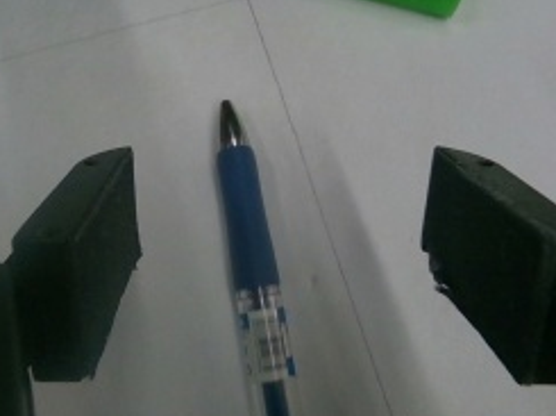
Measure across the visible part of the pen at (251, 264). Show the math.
Real span ≈ 1.0 cm
Endpoints: (232, 267), (273, 261)
Span in the image = √((273 − 232)² + (267 − 261)²) = 41 px
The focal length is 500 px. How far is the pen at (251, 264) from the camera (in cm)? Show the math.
Distance = focal length × real span ÷ span in the image = 500 × 1.0 ÷ 41 = 12.2 cm
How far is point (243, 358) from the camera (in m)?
0.13
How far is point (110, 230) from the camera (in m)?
0.08
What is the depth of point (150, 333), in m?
0.13
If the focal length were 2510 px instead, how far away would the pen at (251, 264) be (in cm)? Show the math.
Distance = focal length × real span ÷ span in the image = 2510 × 1.0 ÷ 41 = 61.2 cm
